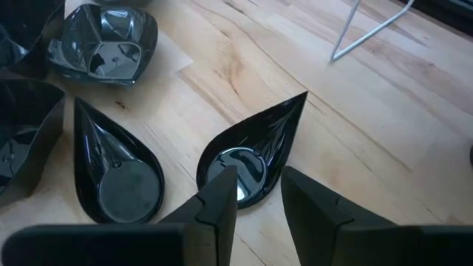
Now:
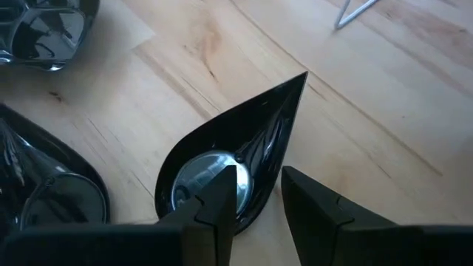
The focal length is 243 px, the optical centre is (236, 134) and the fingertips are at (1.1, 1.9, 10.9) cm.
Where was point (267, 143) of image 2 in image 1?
[277, 142]
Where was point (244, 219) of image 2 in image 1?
[261, 192]
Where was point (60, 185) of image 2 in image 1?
[125, 168]
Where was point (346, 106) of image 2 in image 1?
[337, 117]
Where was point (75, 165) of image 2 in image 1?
[139, 153]
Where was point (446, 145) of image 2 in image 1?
[416, 149]
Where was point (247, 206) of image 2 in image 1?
[263, 185]
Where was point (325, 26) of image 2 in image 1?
[323, 58]
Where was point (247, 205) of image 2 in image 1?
[263, 184]
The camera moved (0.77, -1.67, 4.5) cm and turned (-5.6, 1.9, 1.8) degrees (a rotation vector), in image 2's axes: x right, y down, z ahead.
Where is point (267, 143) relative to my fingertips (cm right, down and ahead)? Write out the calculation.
Same point in image 1: (277, 142)
Lens distortion: small
Without the rotation = (277, 142) rotated by (5.6, -1.9, -1.8) degrees = (269, 117)
Parallax in y = 117 − 143 = -26 px
Pixels from centre = 117 − 134 = -17 px
Depth = (focal length × move down − pixels from centre × move ahead) ÷ parallax = (243 × (-1.67) − (-17) × 4.5) ÷ (-26) = (-405.81 − (-76.5)) ÷ (-26) = -329.31 ÷ (-26) = 12.7 cm
Right of the camera = (x − centre x) × depth ÷ focal length = (267 − 236) × 12.7 ÷ 243 = 1.6 cm
Down from the camera = (y − centre y) × depth ÷ focal length = (143 − 134) × 12.7 ÷ 243 = 0.5 cm
Offset = (right, down, depth) − fingertips = (1.6, 0.5, 12.7) − (1.1, 1.9, 10.9) = (0.5, -1.4, 1.8) cm
Would closing now pinch that exact spot? no
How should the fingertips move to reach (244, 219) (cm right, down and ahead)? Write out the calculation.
Same point in image 1: (261, 192)
Lens distortion: small
Without the rotation = (261, 192) rotated by (5.6, -1.9, -1.8) degrees = (254, 167)
Parallax in y = 167 − 219 = -52 px
Pixels from centre = 167 − 134 = 33 px
Depth = (focal length × move down − pixels from centre × move ahead) ÷ parallax = (243 × (-1.67) − 33 × 4.5) ÷ (-52) = (-405.81 − 148.5) ÷ (-52) = -554.31 ÷ (-52) = 10.7 cm
Right of the camera = (x − centre x) × depth ÷ focal length = (244 − 236) × 10.7 ÷ 243 = 0.4 cm
Down from the camera = (y − centre y) × depth ÷ focal length = (219 − 134) × 10.7 ÷ 243 = 3.7 cm
Offset = (right, down, depth) − fingertips = (0.4, 3.7, 10.7) − (1.1, 1.9, 10.9) = (-0.7, 1.8, -0.2) cm
Would closing now pinch that exact spot? maybe
